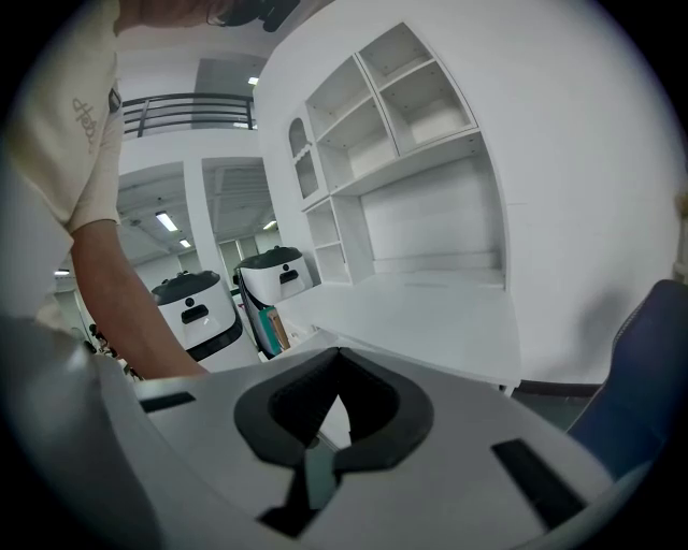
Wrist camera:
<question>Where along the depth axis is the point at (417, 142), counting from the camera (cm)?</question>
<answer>62.2</answer>
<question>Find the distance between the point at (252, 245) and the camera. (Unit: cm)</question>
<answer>704.6</answer>
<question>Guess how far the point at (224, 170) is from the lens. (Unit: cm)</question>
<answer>179.4</answer>
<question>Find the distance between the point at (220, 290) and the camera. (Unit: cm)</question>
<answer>94.2</answer>
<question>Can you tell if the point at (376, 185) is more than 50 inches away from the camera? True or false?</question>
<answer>false</answer>
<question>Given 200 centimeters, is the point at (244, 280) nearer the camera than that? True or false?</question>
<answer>true</answer>
